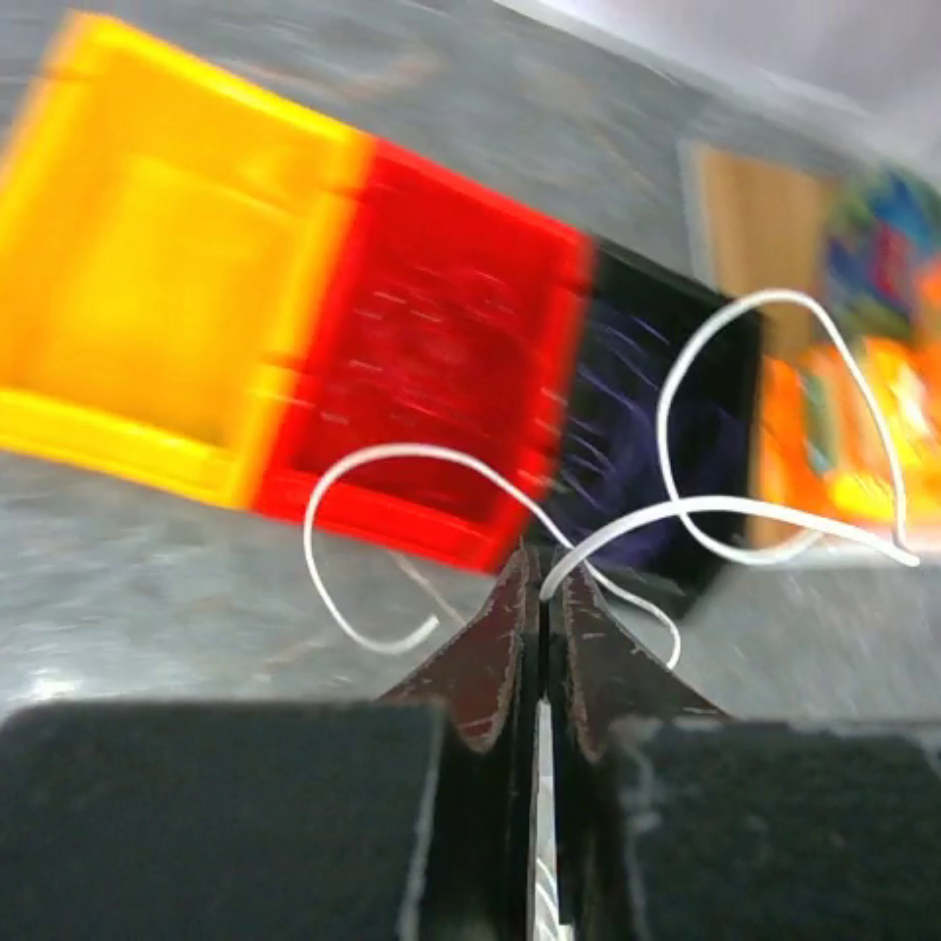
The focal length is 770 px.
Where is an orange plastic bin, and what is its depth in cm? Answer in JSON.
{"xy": [128, 283], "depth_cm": 37.1}
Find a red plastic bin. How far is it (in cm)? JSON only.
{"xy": [447, 334], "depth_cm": 38.8}
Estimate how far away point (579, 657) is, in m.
0.093
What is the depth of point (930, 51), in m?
0.569
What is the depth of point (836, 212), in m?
0.574
